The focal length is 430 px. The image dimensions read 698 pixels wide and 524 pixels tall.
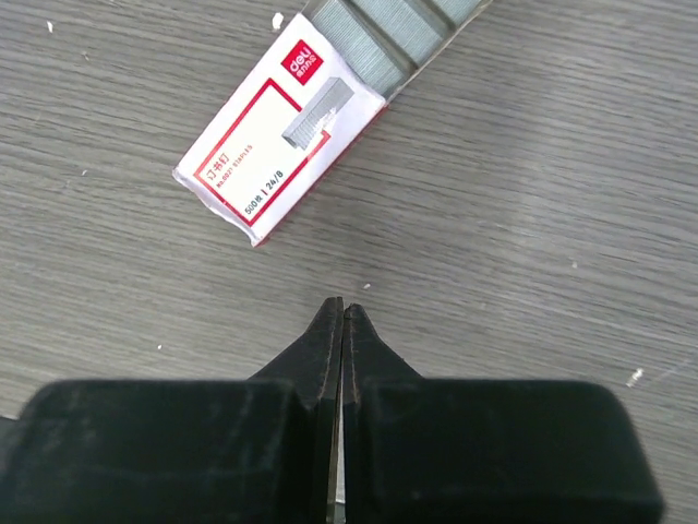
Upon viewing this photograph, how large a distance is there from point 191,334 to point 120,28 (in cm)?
11.5

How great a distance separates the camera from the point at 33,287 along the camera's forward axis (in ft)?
0.581

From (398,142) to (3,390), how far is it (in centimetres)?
20.8

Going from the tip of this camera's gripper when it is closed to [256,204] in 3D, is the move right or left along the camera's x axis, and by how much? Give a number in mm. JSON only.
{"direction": "left", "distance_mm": 30}

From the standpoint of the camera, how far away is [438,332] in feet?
0.546

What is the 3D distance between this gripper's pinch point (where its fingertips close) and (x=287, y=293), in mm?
29

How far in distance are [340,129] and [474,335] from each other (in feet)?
0.302

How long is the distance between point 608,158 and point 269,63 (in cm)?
11.6

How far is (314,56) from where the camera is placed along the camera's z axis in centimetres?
13.2

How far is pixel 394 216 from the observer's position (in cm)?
15.5

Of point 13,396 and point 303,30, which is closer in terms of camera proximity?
point 303,30

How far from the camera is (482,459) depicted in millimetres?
31

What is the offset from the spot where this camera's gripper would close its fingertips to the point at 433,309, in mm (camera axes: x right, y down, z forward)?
(35, 0, 15)

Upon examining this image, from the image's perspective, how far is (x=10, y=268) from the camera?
0.176 m

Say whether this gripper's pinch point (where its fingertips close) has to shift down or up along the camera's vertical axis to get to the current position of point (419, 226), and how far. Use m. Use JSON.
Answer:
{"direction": "up", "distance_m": 0.031}

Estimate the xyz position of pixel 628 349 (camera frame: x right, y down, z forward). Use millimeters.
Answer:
(106, 34, 162)

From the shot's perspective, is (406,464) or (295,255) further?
(295,255)

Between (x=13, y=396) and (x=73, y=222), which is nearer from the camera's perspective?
(x=73, y=222)

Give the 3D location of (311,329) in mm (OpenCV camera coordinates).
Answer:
(-11, 18, 115)

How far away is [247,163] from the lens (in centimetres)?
14.5

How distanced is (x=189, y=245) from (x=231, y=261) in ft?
0.058

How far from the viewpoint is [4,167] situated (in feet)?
0.535

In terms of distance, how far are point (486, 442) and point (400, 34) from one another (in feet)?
0.433

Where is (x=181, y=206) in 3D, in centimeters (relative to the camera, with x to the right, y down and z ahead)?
(-6.4, -2.1, 16.1)

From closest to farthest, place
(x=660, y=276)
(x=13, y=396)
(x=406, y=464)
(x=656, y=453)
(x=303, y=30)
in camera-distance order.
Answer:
(x=406, y=464), (x=303, y=30), (x=660, y=276), (x=656, y=453), (x=13, y=396)

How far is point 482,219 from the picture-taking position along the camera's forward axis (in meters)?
0.153

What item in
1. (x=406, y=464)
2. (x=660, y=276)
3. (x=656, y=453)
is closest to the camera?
(x=406, y=464)
